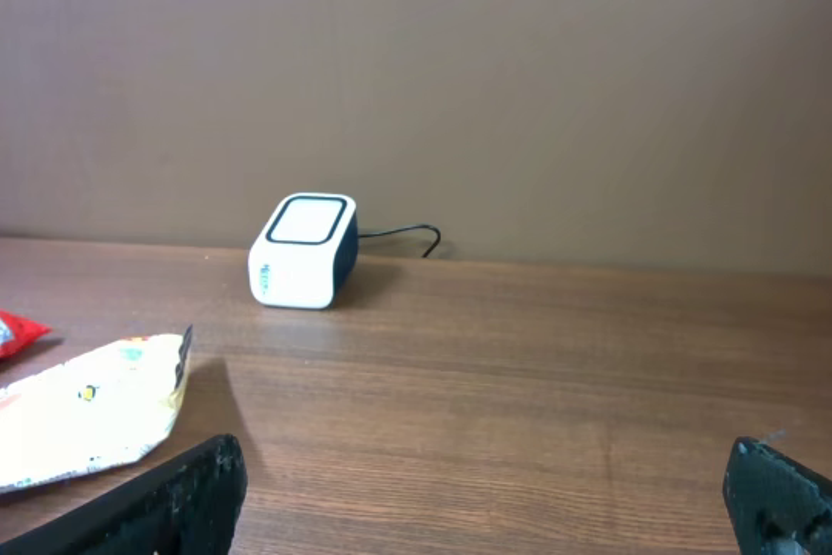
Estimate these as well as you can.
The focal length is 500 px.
Is the snack bag at (87, 415) sitting left or right of the fingertips? Answer: Left
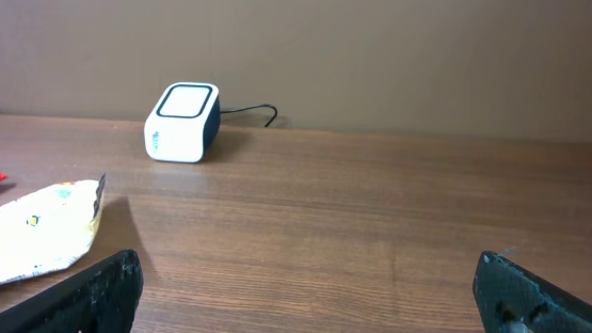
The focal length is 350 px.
Is the snack bag at (32, 235) sitting left or right of the fingertips? Answer: Left
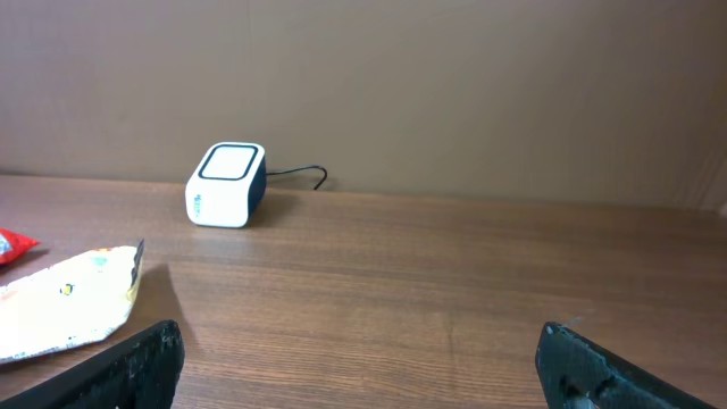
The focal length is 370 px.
Is the snack bag at (66, 305) sitting left or right of the fingertips? Answer: Left
